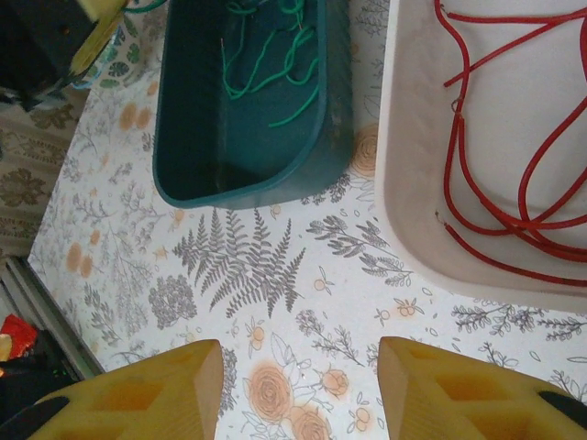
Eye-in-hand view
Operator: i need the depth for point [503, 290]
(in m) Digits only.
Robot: 0.137
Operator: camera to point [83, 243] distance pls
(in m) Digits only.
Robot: 0.469
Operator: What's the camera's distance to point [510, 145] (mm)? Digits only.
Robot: 202
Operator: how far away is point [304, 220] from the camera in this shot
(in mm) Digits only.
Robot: 276
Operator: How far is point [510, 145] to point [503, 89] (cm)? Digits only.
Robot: 3.5
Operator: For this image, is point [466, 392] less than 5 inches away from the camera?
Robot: Yes.
